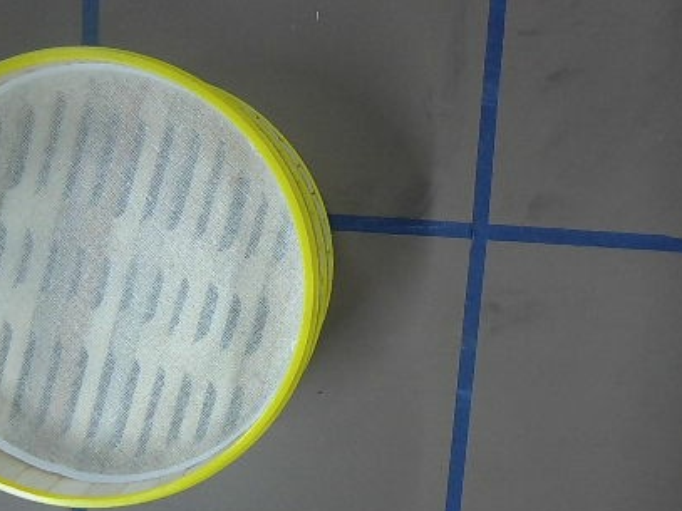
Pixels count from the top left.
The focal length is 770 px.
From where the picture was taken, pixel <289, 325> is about 400 millimeters away.
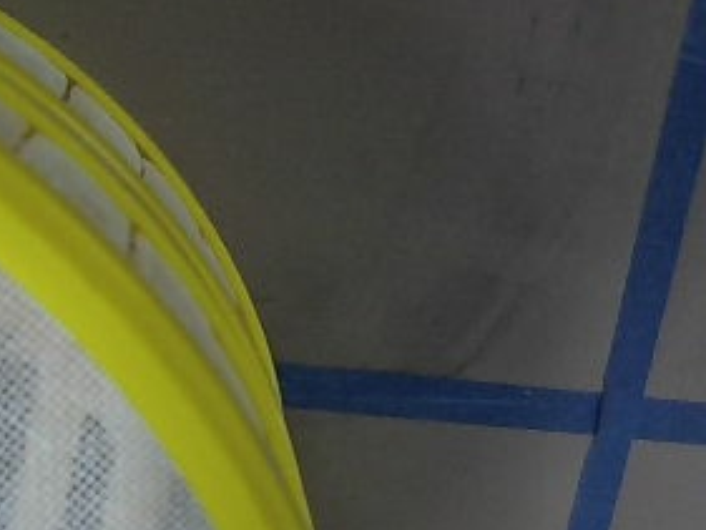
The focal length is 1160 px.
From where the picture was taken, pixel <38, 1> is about 219 millimeters away.
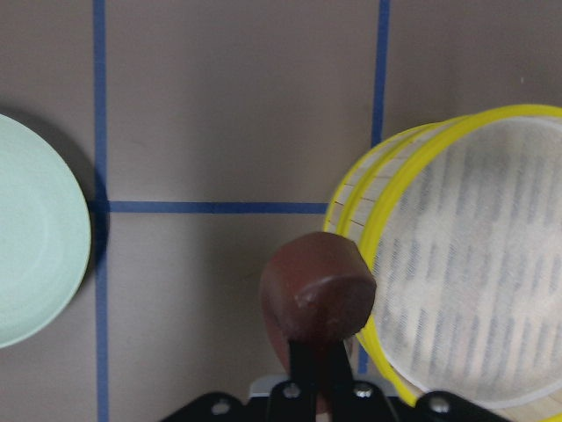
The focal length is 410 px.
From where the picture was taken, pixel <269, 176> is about 364 millimeters away.
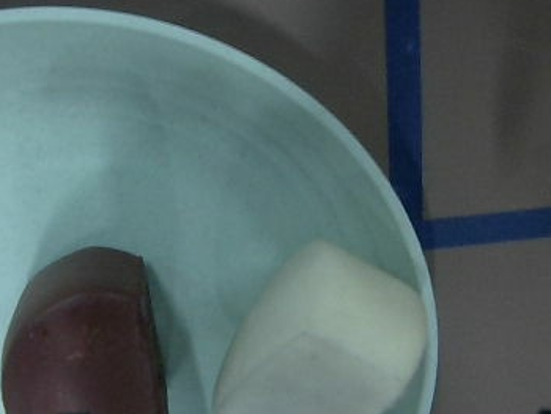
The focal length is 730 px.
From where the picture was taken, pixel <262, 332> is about 190 millimeters away.
